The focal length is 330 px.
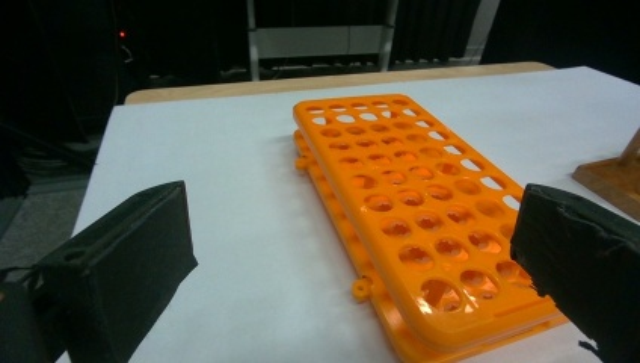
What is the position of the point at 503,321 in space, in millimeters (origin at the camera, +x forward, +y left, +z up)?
(148, -83, -63)

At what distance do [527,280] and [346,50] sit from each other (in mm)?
1842

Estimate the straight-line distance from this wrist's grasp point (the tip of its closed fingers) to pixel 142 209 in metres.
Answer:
0.065

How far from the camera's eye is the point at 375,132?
279 millimetres

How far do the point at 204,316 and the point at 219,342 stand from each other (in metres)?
0.019

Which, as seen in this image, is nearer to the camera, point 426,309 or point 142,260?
point 142,260

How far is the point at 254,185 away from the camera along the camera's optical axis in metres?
0.289

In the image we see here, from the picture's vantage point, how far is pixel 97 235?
6.1cm

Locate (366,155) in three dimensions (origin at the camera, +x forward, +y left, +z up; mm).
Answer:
(249, -35, 21)

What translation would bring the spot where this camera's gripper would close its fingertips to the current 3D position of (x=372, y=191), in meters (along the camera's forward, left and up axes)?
(0.100, -0.024, 0.002)

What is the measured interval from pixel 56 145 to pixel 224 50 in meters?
1.174

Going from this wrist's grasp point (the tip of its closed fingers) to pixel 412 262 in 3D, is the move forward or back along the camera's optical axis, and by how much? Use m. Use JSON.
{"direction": "forward", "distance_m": 0.060}

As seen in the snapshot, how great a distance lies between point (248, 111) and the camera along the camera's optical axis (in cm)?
40.0

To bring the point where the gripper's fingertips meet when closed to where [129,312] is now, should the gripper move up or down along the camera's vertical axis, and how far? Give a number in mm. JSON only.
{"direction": "down", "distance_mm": 18}

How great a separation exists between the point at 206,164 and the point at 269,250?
124 mm

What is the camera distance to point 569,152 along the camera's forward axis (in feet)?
1.199

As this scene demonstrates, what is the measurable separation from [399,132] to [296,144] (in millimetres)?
97

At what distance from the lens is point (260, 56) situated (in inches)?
67.61

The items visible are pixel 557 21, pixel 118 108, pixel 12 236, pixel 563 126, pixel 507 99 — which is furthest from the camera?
pixel 557 21

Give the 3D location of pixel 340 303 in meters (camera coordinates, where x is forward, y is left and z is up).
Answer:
(0.203, -0.012, -0.075)

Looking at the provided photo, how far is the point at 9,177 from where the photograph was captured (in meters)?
1.118

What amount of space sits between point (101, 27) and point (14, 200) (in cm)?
67.6

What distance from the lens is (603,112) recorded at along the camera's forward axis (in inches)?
17.89

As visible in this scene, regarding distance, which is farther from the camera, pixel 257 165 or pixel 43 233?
pixel 43 233

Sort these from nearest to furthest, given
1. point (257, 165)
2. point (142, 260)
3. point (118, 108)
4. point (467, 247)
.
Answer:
1. point (142, 260)
2. point (467, 247)
3. point (257, 165)
4. point (118, 108)

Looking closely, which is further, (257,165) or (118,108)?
(118,108)

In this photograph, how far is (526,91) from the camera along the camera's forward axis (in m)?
0.504
